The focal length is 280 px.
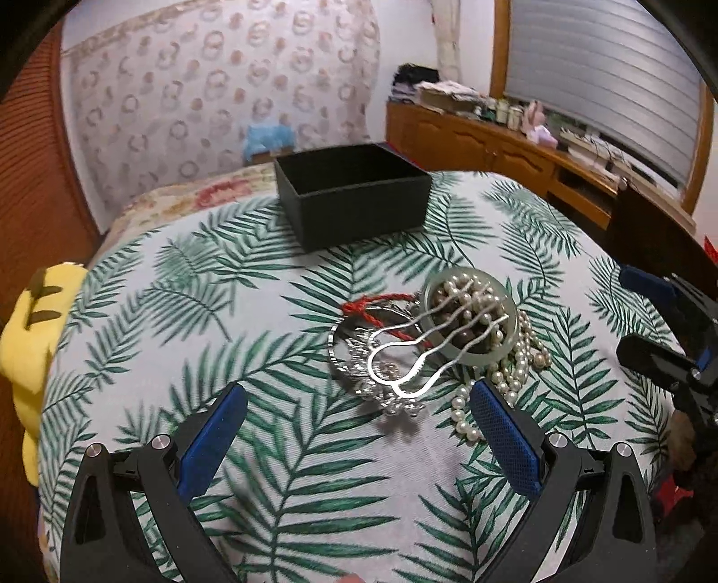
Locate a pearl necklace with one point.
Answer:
[516, 363]

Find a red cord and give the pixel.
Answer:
(382,310)

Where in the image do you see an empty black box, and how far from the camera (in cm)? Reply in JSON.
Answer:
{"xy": [354, 197], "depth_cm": 21.3}

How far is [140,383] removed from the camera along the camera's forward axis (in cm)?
14.5

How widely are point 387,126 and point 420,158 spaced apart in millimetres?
530

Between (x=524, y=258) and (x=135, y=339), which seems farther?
(x=524, y=258)

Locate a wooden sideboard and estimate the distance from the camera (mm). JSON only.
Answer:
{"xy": [516, 153], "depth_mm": 1068}

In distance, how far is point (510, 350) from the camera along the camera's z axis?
6.13 inches

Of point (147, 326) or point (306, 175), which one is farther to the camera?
point (306, 175)

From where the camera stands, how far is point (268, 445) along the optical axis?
129mm

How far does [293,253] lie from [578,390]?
0.260 meters

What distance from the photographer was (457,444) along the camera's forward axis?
13.0 cm

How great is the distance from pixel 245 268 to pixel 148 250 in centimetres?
15.5

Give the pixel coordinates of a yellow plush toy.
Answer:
(26,341)

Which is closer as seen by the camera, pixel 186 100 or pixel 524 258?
pixel 524 258

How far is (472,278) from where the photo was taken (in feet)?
0.568

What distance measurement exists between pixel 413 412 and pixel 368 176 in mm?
294

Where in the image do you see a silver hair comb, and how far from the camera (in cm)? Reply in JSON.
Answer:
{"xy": [431, 341], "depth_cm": 15.9}

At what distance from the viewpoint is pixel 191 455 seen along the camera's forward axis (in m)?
0.062

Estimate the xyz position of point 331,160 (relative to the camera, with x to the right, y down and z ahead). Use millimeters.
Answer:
(-32, -173, 297)

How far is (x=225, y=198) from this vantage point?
3.153ft

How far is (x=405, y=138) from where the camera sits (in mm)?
1823

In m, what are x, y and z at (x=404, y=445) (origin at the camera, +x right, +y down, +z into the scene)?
(0.024, 0.074, 0.132)
